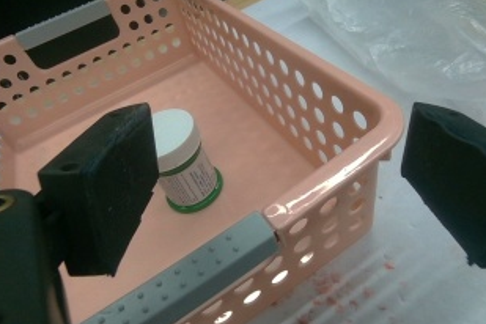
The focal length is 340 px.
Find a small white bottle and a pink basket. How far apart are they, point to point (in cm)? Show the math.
Small white bottle: pixel (189, 180), depth ~ 19.9 cm
Pink basket: pixel (301, 128), depth ~ 20.8 cm
Gap in the image plane ~ 7.3 cm
Depth gap = 20.8 - 19.9 = 0.9 cm
Total distance = sqrt(gap in the image plane**2 + depth gap**2) = sqrt(7.3**2 + 0.9**2) = 7.4 cm
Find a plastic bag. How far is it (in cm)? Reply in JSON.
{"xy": [469, 33], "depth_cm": 28.1}
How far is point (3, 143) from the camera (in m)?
0.29
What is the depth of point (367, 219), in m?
0.17
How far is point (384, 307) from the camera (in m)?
0.15
